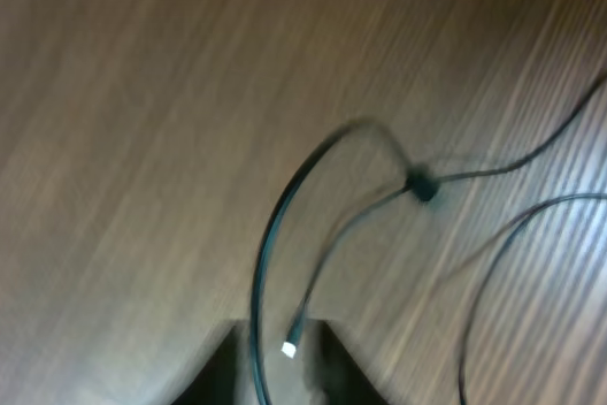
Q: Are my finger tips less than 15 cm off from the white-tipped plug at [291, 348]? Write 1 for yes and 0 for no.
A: 0
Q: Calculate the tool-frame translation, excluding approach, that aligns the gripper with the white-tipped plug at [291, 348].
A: right 0.6 cm / down 16.0 cm
